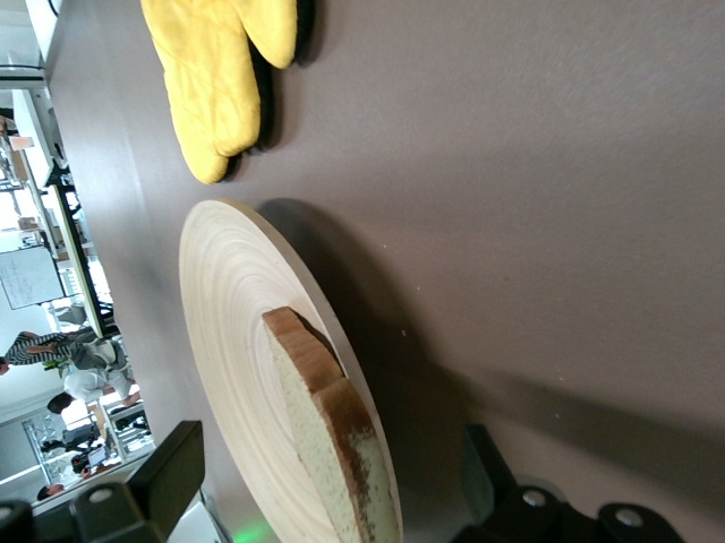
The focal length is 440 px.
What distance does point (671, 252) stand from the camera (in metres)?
0.12

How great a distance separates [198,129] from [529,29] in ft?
0.77

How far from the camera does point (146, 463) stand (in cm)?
12.1

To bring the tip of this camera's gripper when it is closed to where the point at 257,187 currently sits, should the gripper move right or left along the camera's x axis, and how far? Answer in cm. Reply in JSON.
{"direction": "left", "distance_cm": 6.8}

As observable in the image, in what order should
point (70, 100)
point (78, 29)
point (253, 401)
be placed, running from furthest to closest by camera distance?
point (70, 100)
point (78, 29)
point (253, 401)

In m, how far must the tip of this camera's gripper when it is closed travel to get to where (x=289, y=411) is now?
0.13

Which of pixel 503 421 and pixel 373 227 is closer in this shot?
pixel 503 421

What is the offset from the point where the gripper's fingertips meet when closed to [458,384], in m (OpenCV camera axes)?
(0.055, -0.007, 0.045)

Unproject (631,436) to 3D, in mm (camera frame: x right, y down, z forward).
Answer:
(91, 56, 148)

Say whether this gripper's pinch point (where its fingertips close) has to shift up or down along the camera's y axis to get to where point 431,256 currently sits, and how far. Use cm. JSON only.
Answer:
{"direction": "up", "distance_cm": 6.8}

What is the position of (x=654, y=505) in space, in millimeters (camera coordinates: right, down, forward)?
(99, 79, 148)

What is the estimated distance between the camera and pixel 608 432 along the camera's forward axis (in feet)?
0.51

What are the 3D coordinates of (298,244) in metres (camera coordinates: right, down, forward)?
(-0.045, -0.019, 0.295)

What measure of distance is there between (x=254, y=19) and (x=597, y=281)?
0.20 meters

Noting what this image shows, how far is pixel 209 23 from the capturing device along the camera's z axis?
0.25 m

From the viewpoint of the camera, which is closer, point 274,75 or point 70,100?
point 274,75

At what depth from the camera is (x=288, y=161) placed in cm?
27.9

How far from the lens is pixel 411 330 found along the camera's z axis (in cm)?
22.5

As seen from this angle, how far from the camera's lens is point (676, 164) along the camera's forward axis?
0.388 feet

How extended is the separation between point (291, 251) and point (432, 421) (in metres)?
0.12

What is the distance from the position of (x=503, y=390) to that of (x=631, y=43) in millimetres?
134

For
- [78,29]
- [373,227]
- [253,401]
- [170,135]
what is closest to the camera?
[373,227]

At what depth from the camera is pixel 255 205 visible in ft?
1.09

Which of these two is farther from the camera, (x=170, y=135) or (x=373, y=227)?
(x=170, y=135)

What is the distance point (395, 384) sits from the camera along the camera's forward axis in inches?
9.78

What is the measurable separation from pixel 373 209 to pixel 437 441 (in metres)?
0.13
